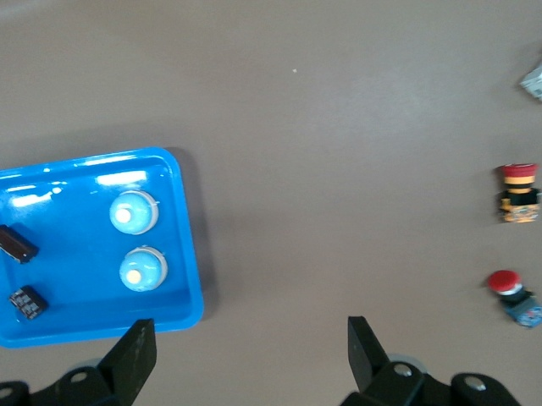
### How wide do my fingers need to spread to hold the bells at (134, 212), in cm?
about 6.3 cm

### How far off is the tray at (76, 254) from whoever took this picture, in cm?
about 49.8 cm

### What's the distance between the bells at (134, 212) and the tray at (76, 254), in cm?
about 13.9 cm

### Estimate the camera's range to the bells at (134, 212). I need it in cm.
about 44.6 cm

